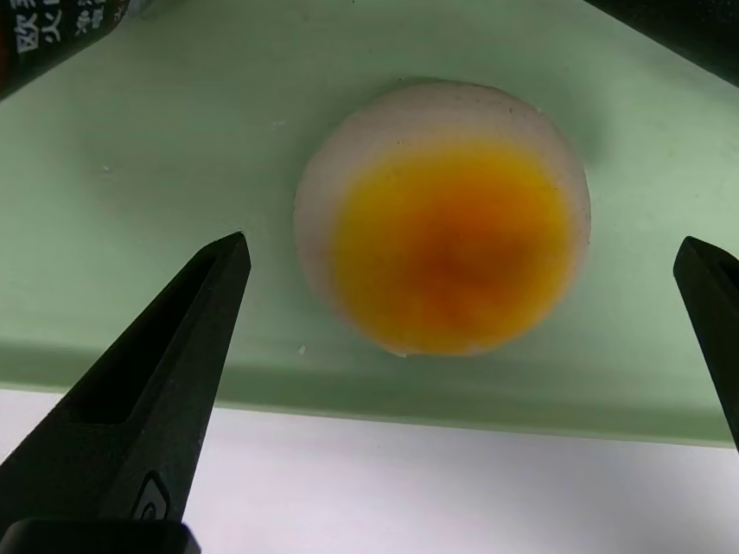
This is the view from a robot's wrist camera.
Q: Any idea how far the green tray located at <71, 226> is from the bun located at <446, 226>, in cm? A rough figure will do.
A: 10
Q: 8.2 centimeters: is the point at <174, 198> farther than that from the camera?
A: yes
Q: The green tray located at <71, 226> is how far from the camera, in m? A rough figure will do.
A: 0.15
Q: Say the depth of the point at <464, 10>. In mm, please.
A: 128
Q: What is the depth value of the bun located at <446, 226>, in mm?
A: 124
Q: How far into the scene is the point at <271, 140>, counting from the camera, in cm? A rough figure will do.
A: 14
